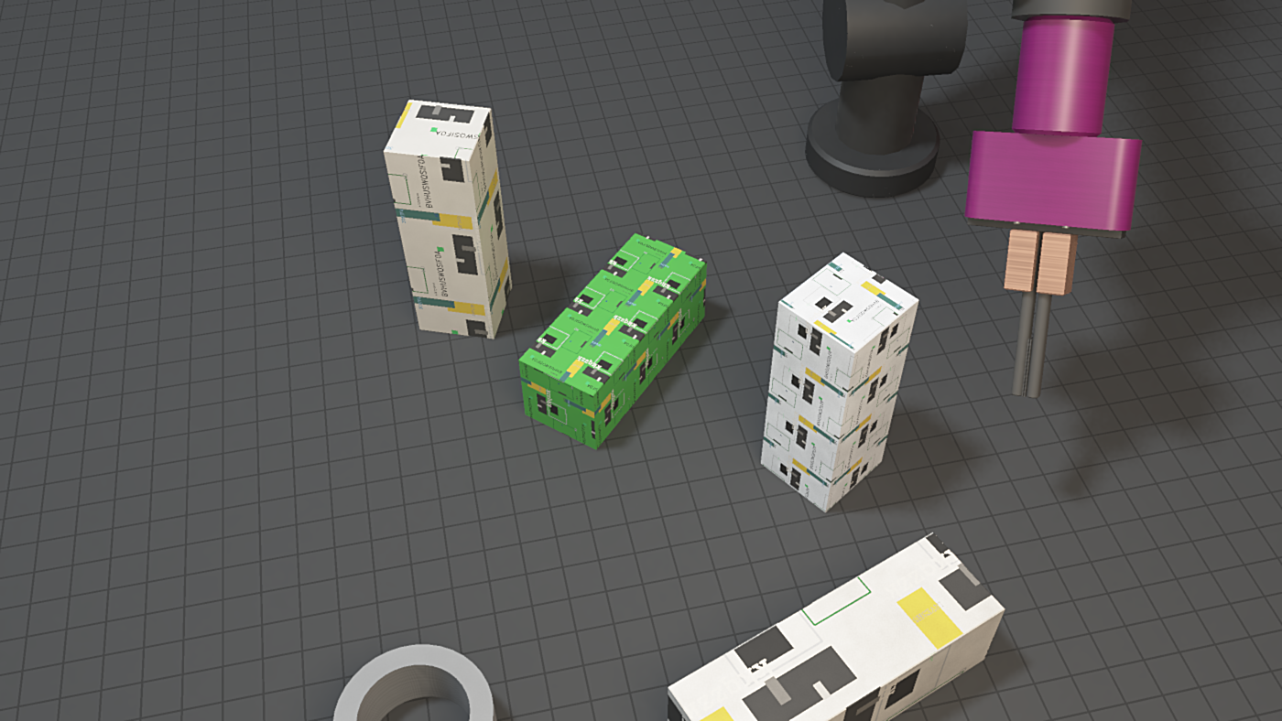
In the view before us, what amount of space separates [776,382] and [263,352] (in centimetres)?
47.4

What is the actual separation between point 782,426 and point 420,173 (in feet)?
1.148

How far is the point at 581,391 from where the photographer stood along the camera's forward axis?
99.3 cm

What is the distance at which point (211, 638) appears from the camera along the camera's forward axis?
0.927 m

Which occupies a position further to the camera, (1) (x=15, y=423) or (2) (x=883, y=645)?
(1) (x=15, y=423)

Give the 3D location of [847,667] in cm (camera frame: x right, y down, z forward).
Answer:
(13.8, 20.5, 82.8)

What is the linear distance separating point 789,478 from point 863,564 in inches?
3.65

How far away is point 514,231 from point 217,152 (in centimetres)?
34.3

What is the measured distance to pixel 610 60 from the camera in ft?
4.621

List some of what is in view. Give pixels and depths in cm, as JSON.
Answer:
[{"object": "box", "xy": [835, 379], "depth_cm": 88.7}]

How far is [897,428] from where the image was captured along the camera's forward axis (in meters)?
1.055

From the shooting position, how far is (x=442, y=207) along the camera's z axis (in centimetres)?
101.3

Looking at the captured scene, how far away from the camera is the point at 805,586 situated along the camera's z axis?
3.130ft

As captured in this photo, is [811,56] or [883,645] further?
[811,56]

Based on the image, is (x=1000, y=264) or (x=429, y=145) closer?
(x=429, y=145)

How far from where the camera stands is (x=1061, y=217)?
0.864 m

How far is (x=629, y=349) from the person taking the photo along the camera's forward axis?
102.0cm

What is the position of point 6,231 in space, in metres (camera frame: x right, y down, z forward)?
(-0.624, -0.127, 1.225)
